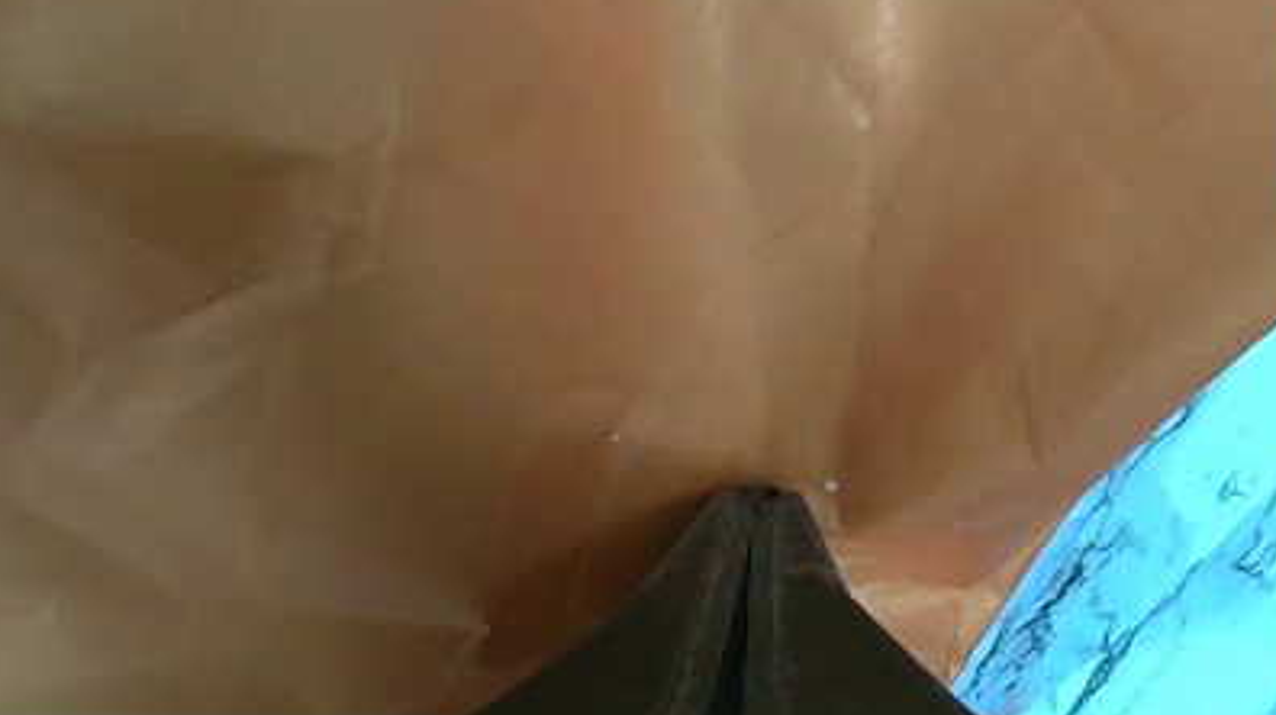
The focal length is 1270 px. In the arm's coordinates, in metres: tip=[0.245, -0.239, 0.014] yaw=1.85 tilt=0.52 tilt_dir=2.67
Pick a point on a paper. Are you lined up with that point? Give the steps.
Paper: pixel (436, 75)
Where the gripper would land: (735, 486)
Offset right in the image ≈ -0.028 m
Offset up in the image ≈ 0.054 m
Image right, in the arm's axes = (cos(yaw), sin(yaw)) = (cos(1.85), sin(1.85)) = (-0.276, 0.961)
Image up, in the arm's axes = (-sin(yaw), cos(yaw)) = (-0.961, -0.276)
Move = offset right * image right + offset up * image up = -0.028 * (-0.276, 0.961) + 0.054 * (-0.961, -0.276) = (-0.044, -0.042) m
New position = tip + move = (0.245, -0.239) + (-0.044, -0.042) = (0.201, -0.281) m
Distance to move = sqrt((-0.044)^2 + (-0.042)^2) = 0.061 m
Lined up (within 0.02 m)? 0.061 >= 0.02, so no
